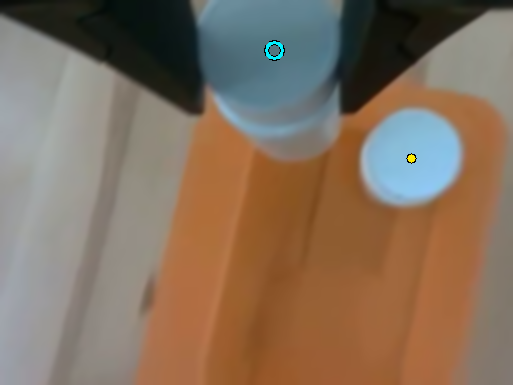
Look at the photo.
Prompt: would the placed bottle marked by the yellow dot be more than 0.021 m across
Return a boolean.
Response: True

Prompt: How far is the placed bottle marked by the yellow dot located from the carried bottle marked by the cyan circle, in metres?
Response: 0.084 m

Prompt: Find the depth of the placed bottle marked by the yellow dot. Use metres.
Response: 0.157 m

